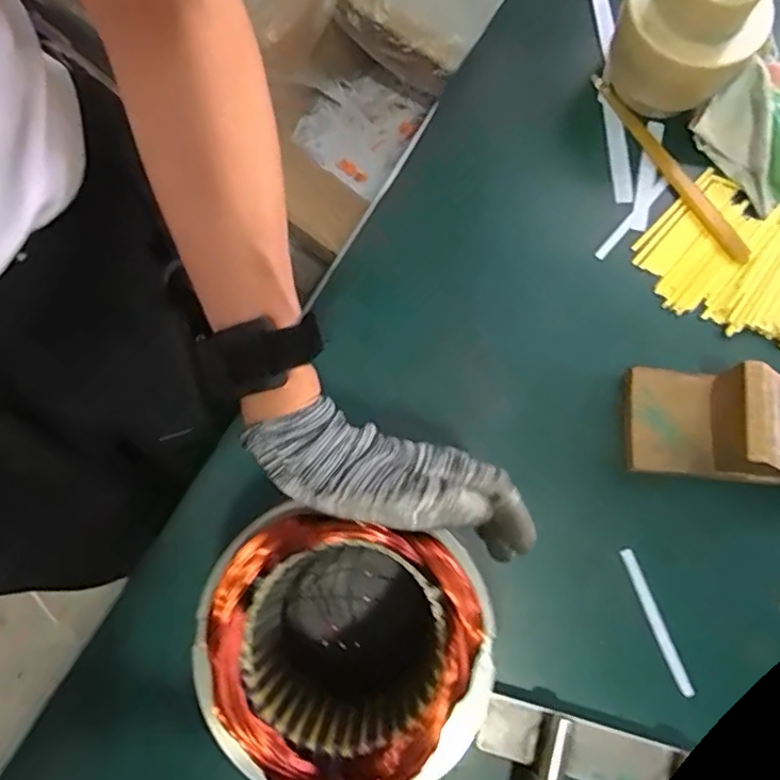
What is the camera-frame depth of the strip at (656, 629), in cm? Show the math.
Edge pixels: (623, 548), (689, 698)
Actual span across the line of sight ≈ 12.2 cm
Apparent span = √((689 − 623)² + (698 − 548)²) = 164 px
Focal length ≈ 630 px
Distance = focal length × actual span / apparent span = 630 × 12.2 / 164 = 46.9 cm
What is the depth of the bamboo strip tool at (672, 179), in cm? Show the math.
Edge pixels: (593, 78), (746, 261)
Actual span across the line of sight ≈ 21.0 cm
Apparent span = √((746 − 593)² + (261 − 78)²) = 239 px
Distance = focal length × actual span / apparent span = 630 × 21.0 / 239 = 55.4 cm
